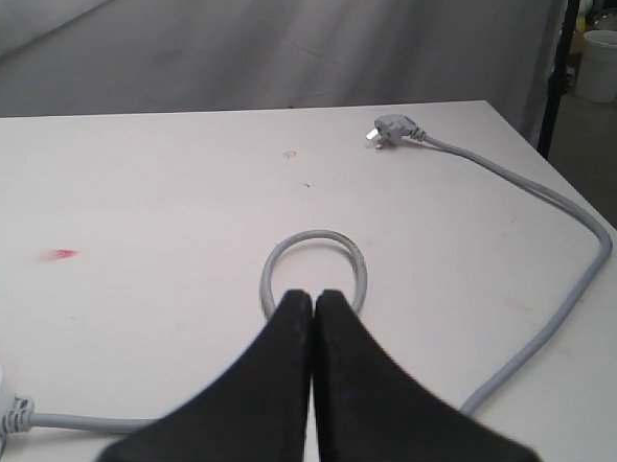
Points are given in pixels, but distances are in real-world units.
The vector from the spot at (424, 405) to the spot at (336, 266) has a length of 35cm.
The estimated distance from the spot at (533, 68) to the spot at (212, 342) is 93cm.
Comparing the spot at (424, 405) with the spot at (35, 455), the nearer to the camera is the spot at (424, 405).
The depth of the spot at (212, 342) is 35cm.
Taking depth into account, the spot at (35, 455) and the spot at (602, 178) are 227cm apart.
